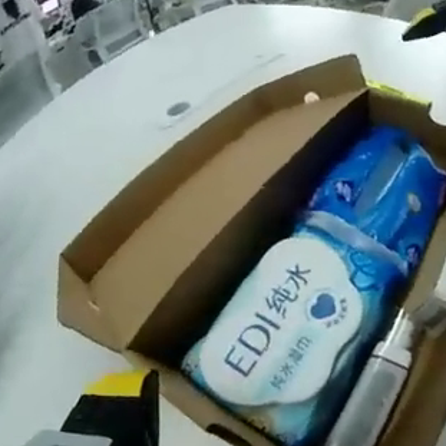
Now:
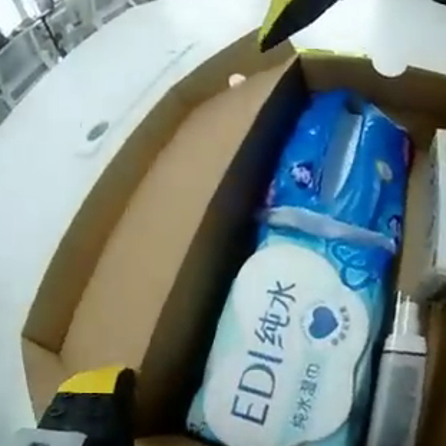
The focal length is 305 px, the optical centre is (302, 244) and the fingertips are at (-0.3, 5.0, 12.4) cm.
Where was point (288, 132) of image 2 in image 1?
[343, 153]
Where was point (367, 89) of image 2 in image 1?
[419, 132]
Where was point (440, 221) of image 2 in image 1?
out of view
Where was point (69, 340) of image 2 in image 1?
[102, 272]
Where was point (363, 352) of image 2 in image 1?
[350, 340]
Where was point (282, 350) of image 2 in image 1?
[283, 319]
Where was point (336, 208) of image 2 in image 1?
[363, 222]
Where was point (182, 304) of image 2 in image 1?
[212, 261]
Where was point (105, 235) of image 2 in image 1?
[159, 199]
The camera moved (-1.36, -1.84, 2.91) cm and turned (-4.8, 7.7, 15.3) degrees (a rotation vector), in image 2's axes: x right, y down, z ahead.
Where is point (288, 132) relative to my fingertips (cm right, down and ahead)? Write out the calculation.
Same point in image 1: (343, 153)
Lens distortion: too large to triangulate
Estimated depth ≈ 22.7 cm
Right of the camera ≈ -1.0 cm
Down from the camera ≈ -8.7 cm
From the fingertips = (right, down, depth) - fingertips = (-1.0, -8.7, 22.7) - (-0.3, 5.0, 12.4) = (-0.7, -13.7, 10.3) cm
Between the fingers? no
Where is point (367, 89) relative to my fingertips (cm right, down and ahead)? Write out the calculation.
Same point in image 1: (419, 132)
Lens distortion: too large to triangulate
Estimated depth ≈ 23.2 cm
Right of the camera ≈ 5.6 cm
Down from the camera ≈ -13.2 cm
From the fingertips = (right, down, depth) - fingertips = (5.6, -13.2, 23.2) - (-0.3, 5.0, 12.4) = (5.9, -18.2, 10.8) cm
Between the fingers? no
